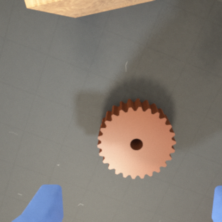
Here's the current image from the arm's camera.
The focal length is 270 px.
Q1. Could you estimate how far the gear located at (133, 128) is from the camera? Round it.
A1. 0.17 m

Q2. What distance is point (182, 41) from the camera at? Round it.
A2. 0.17 m

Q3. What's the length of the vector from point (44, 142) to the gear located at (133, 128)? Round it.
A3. 0.07 m

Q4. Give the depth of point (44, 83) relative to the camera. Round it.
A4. 0.18 m

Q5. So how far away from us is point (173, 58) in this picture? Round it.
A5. 0.18 m

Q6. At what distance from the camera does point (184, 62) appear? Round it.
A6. 0.18 m

